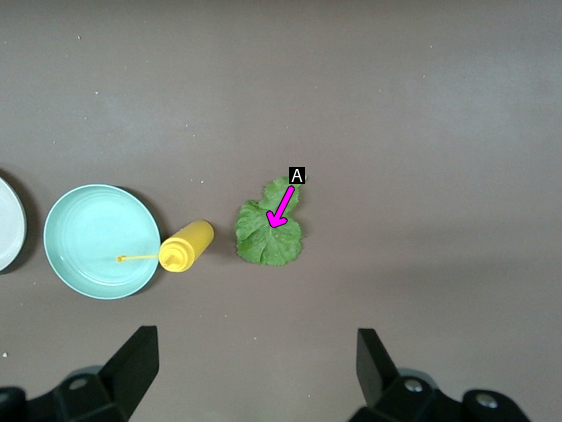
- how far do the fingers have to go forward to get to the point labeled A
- around 41.0 cm
